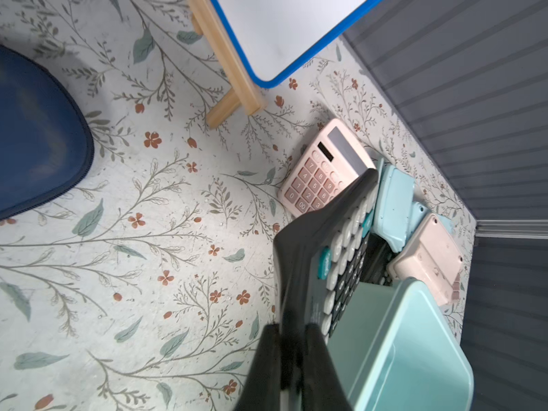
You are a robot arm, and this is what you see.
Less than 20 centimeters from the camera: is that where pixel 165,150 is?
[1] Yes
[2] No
[2] No
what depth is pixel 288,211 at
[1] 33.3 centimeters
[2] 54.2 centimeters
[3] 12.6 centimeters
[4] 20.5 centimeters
[1] 33.3 centimeters
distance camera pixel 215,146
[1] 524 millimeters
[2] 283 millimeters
[2] 283 millimeters
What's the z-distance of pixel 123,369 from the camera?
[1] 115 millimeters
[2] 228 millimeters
[2] 228 millimeters
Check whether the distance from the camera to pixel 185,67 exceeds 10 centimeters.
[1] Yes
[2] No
[1] Yes
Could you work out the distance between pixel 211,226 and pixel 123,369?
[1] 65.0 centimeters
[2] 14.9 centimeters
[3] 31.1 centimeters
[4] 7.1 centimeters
[2] 14.9 centimeters
